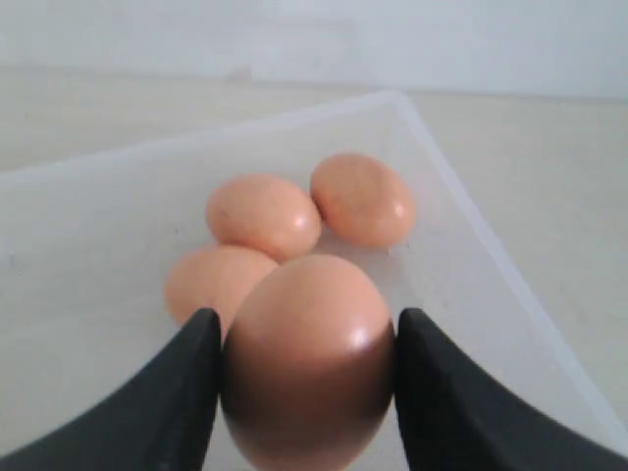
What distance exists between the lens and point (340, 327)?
0.105 metres

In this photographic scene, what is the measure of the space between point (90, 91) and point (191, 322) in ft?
1.080

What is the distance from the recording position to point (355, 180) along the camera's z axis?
0.252 m

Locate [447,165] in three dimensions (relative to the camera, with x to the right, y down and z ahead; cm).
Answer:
(8.2, -3.1, 29.5)

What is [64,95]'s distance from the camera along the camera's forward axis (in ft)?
1.234

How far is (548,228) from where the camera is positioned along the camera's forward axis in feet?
0.851

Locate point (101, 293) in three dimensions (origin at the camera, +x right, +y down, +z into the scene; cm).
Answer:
(-11.1, 4.1, 25.7)

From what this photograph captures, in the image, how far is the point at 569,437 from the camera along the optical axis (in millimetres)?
69

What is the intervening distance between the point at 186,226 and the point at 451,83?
0.205m

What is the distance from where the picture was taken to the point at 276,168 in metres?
0.309

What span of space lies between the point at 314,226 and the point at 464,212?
3.56 inches

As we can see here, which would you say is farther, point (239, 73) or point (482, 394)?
point (239, 73)

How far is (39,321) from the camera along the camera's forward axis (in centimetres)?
25.0

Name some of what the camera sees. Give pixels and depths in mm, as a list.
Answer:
- brown egg (308,363): 101 mm

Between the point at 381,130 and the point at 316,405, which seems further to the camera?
the point at 381,130

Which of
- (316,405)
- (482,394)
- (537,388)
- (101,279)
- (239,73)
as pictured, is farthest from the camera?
(239,73)

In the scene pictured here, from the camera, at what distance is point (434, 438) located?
9.1cm
